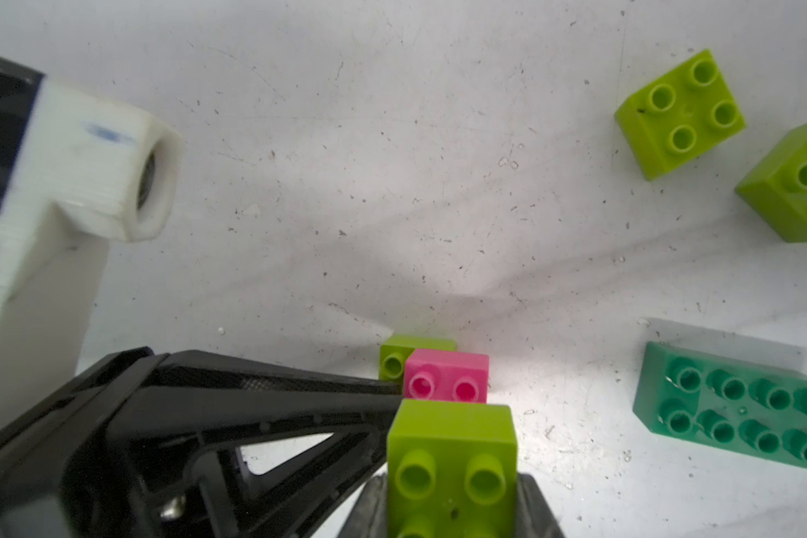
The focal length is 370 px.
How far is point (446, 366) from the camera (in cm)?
13.7
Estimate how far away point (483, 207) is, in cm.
16.9
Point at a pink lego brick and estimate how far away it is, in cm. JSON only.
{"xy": [442, 375], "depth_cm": 13.7}
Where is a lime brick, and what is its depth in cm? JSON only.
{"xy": [450, 441], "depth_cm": 8.9}
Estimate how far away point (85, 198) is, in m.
0.083
